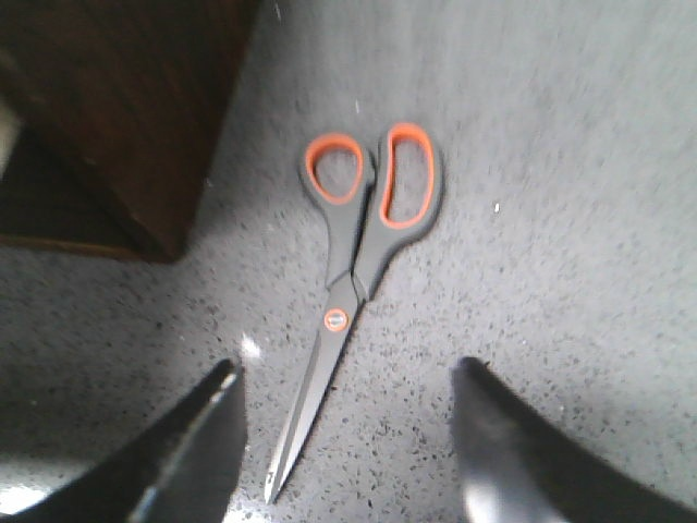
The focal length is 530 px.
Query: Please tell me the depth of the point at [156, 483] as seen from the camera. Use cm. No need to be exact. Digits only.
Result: 7
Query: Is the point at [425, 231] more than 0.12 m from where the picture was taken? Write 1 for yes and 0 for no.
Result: 1
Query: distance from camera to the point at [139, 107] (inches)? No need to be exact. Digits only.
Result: 9
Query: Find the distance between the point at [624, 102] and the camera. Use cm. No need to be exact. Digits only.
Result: 30
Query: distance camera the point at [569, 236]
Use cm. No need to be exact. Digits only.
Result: 27
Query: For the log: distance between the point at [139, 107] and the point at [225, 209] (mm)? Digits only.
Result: 80
